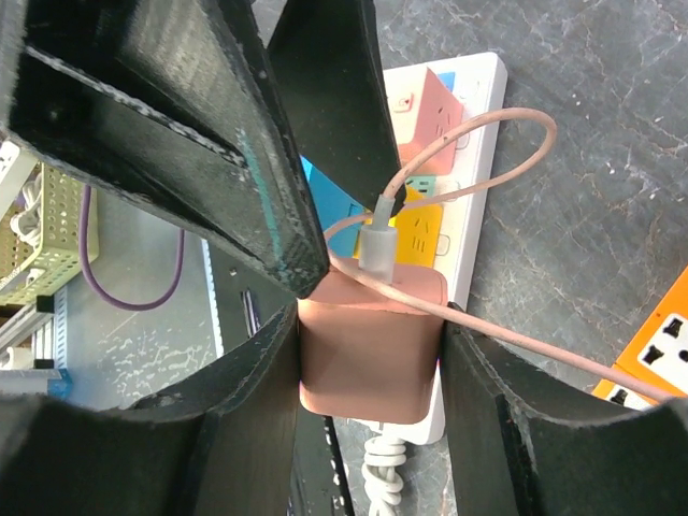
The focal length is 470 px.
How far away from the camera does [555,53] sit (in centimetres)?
35.0

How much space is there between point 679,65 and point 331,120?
10.58 inches

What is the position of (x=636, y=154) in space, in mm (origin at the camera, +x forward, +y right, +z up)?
(299, 199, 70)

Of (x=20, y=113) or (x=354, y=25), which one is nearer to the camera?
(x=20, y=113)

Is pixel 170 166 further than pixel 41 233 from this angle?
No

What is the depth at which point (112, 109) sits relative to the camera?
0.378 ft

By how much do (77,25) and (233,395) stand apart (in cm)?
8.7

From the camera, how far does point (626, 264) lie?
0.29 metres

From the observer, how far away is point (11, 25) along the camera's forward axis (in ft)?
0.32

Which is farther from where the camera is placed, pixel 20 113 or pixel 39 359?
pixel 39 359

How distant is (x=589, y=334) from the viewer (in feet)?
0.97

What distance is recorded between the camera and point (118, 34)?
0.11m

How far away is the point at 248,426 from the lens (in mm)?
78

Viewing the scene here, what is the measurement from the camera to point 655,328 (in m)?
0.25

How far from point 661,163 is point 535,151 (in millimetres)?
85

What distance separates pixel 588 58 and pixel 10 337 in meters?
0.94

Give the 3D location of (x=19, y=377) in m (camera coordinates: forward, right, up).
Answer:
(0.663, -0.441, -0.164)
